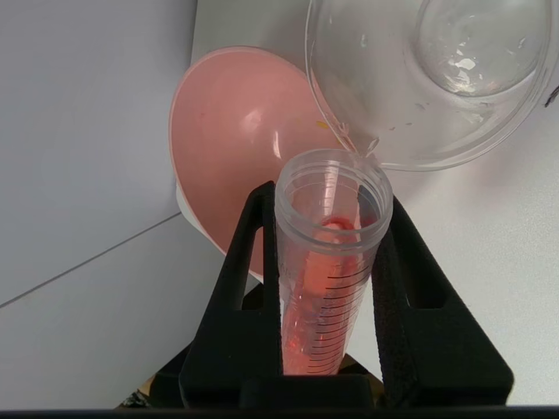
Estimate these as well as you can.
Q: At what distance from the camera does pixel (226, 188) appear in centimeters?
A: 29.2 centimetres
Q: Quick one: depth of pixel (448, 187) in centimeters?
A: 23.6 centimetres
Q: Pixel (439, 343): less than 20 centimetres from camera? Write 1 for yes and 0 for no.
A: 1
